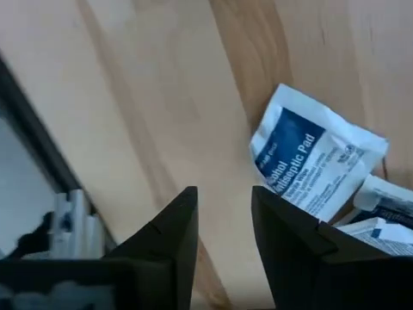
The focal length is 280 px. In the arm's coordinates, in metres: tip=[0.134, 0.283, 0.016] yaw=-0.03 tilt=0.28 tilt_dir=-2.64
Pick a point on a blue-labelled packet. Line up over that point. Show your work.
Blue-labelled packet: pixel (314, 168)
Going straight down, the gripper lands at: (239, 170)
Offset right in the image ≈ 0.031 m
Offset up in the image ≈ 0.009 m
Image right, in the arm's axes = (cos(yaw), sin(yaw)) = (cos(-0.03), sin(-0.03)) = (1.000, -0.030)
Image up, in the arm's axes = (-sin(yaw), cos(yaw)) = (0.030, 1.000)
Move = offset right * image right + offset up * image up = 0.031 * (1.000, -0.030) + 0.009 * (0.030, 1.000) = (0.031, 0.008) m
Target = tip + move = (0.134, 0.283) + (0.031, 0.008) = (0.165, 0.291) m
Length of the move = sqrt(0.031^2 + 0.008^2) = 0.032 m
Already lined up (within 0.02 m)? 0.032 >= 0.02, so no
